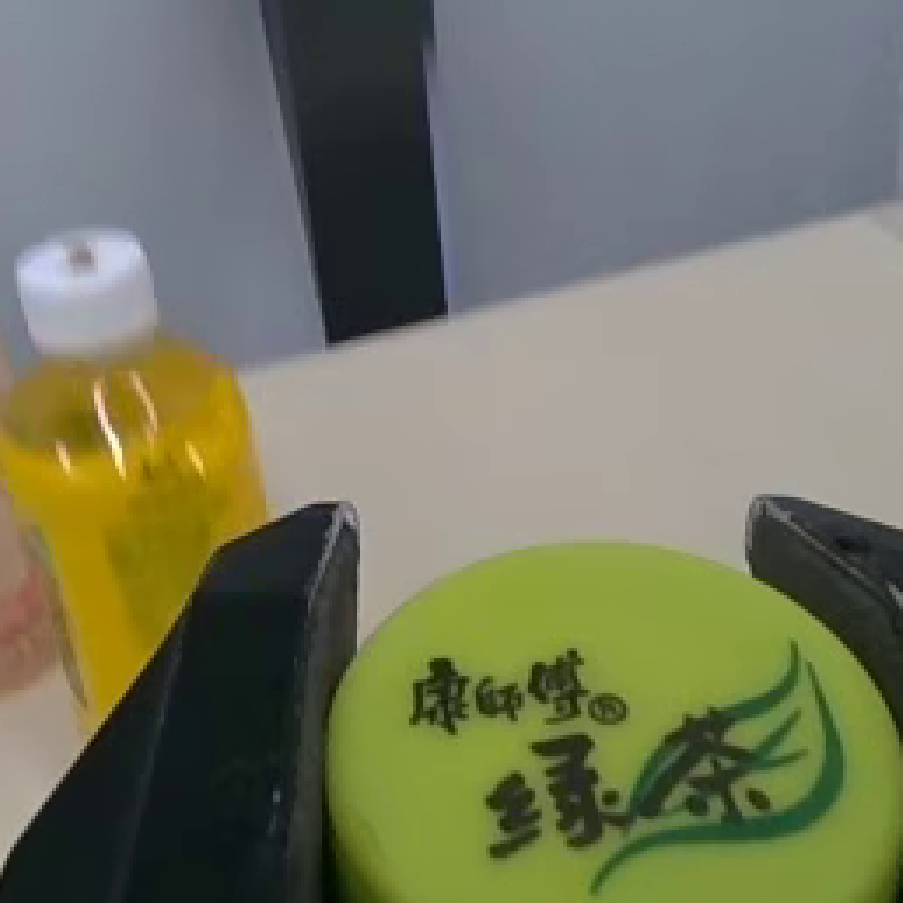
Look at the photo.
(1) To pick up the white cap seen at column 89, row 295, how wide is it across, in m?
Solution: The white cap seen at column 89, row 295: about 0.03 m.
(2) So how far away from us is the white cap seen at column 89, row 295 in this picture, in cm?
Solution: Its depth is about 30 cm.
